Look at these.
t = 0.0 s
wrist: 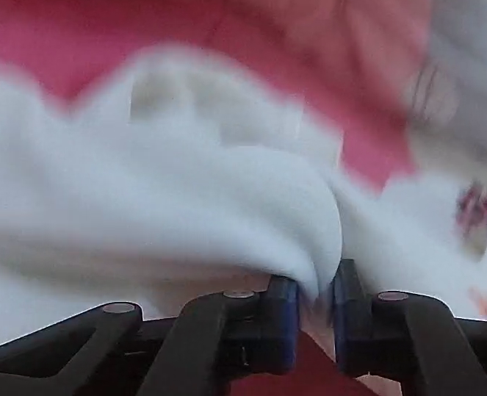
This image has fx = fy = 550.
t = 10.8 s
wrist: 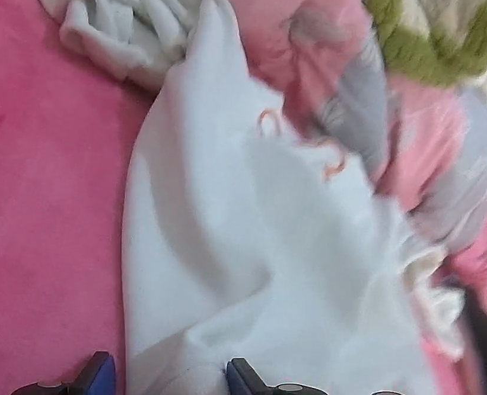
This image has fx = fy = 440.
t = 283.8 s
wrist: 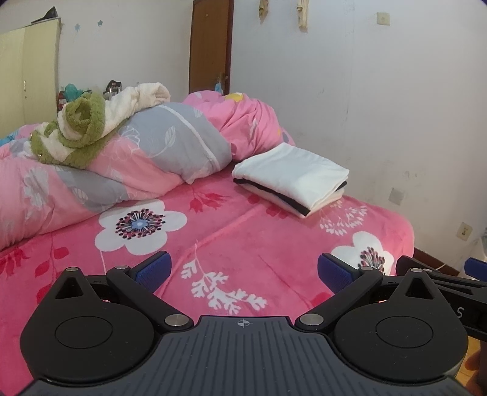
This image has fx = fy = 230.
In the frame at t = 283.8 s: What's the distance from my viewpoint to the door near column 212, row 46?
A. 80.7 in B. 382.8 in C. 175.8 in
A
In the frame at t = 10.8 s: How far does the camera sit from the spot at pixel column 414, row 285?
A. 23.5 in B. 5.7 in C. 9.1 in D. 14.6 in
A
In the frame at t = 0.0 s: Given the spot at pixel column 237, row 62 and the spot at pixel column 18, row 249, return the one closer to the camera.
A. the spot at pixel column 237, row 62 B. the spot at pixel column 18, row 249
B
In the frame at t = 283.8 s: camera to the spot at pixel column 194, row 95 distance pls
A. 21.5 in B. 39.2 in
B
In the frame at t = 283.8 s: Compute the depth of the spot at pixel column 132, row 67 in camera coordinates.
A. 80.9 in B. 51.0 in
A
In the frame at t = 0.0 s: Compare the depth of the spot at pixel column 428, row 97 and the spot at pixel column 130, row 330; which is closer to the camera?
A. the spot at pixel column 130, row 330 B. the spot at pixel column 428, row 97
A
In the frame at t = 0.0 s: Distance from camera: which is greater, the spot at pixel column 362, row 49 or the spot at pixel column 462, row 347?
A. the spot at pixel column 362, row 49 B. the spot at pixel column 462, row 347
A
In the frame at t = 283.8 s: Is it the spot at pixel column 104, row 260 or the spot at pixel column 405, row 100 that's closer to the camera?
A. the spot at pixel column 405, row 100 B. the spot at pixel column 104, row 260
B
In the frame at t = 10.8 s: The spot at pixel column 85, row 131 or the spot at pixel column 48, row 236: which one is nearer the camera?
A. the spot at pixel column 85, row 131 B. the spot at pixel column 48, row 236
B
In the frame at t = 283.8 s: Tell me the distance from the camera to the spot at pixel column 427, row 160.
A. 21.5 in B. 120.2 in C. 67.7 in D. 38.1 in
D
